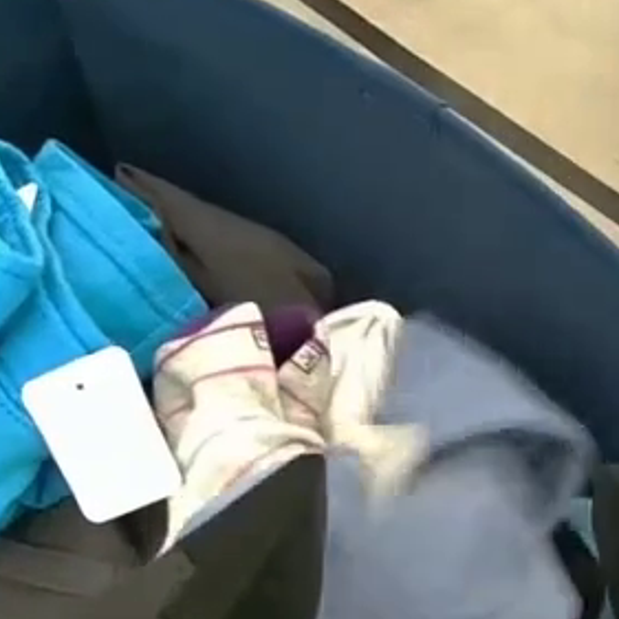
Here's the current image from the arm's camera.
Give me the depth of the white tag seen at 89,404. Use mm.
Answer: About 218 millimetres
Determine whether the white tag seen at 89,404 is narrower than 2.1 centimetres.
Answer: Nope
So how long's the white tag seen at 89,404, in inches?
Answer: About 2.0 inches
